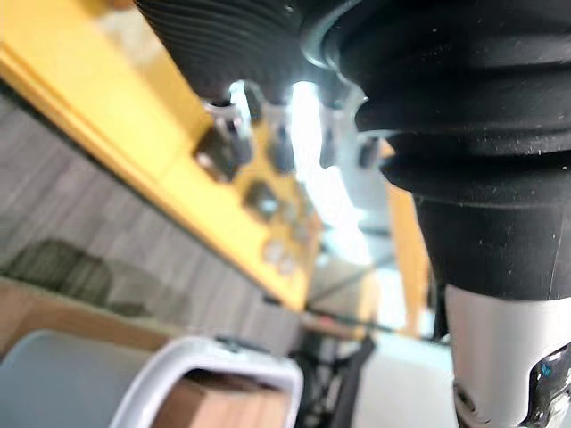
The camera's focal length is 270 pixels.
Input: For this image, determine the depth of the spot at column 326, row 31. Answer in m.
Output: Depth: 0.065 m.
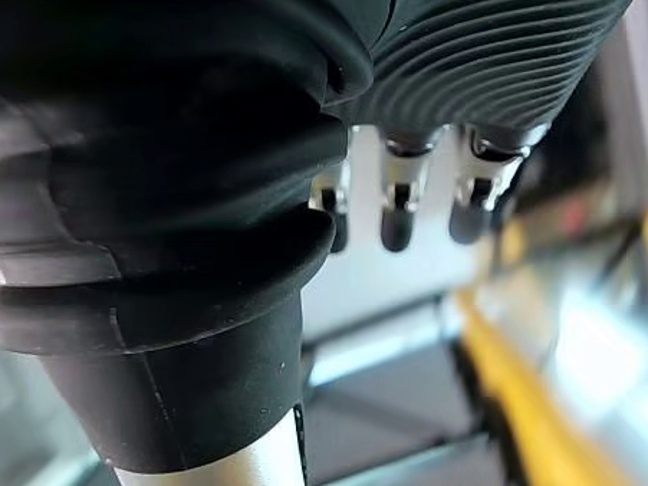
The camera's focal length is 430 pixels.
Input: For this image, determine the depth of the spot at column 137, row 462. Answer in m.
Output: Depth: 0.078 m.
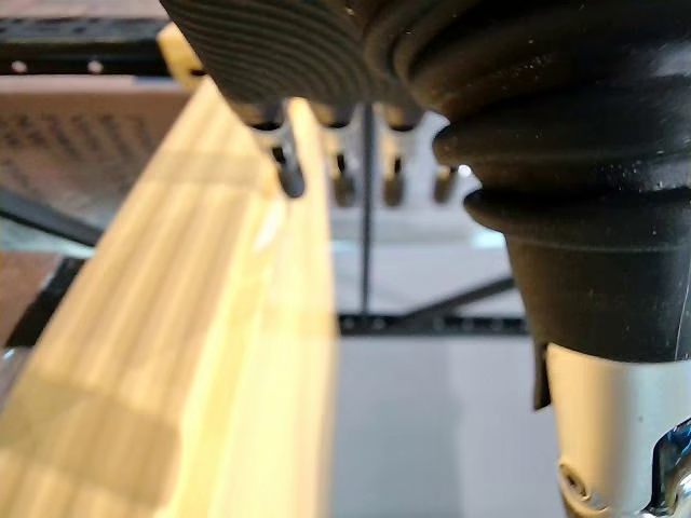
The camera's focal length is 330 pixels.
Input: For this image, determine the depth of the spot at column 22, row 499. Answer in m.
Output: Depth: 0.071 m.
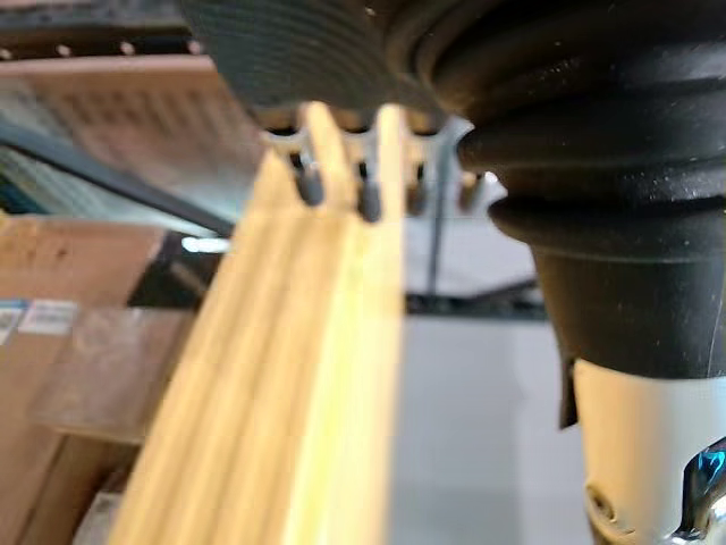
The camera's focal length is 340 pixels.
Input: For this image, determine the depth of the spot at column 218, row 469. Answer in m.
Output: Depth: 0.108 m.
